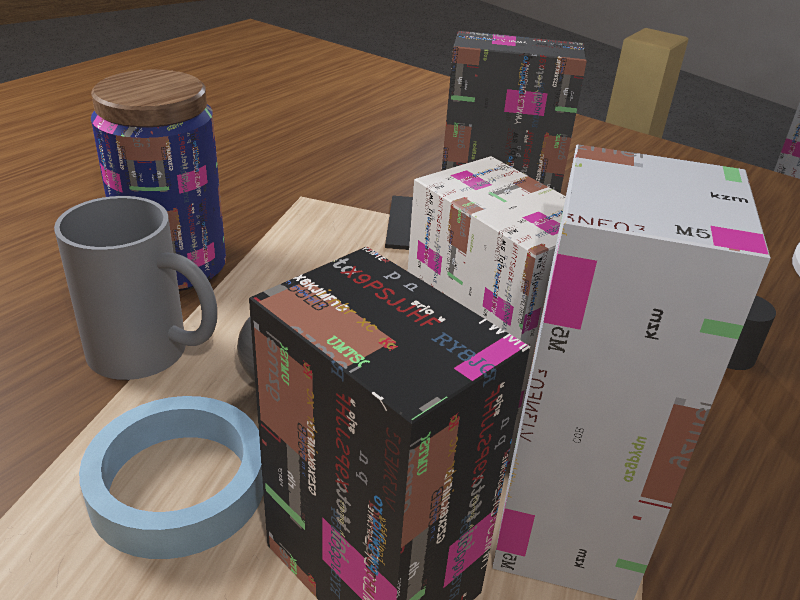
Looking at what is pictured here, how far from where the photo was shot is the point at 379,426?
0.270 meters

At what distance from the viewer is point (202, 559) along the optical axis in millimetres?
393

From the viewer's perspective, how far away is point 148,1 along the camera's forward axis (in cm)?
366.5

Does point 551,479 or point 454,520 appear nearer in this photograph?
point 454,520

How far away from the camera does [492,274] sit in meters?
0.395

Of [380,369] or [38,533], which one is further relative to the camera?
[38,533]

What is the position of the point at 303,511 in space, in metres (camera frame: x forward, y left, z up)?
(0.349, 0.045, -0.098)

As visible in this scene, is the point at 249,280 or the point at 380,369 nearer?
the point at 380,369

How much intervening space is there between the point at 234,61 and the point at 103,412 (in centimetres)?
68.8

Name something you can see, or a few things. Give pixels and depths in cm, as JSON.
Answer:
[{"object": "jar", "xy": [164, 156], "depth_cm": 51.8}]

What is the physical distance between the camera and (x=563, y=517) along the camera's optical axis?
0.363 meters

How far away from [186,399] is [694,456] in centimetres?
31.7

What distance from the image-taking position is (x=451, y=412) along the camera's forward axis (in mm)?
271

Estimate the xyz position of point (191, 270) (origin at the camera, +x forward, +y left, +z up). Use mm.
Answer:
(463, 128, 18)

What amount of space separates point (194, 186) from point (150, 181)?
0.103 ft

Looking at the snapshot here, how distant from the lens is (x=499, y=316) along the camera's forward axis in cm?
40.2

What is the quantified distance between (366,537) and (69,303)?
361mm

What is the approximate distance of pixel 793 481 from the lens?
462 millimetres
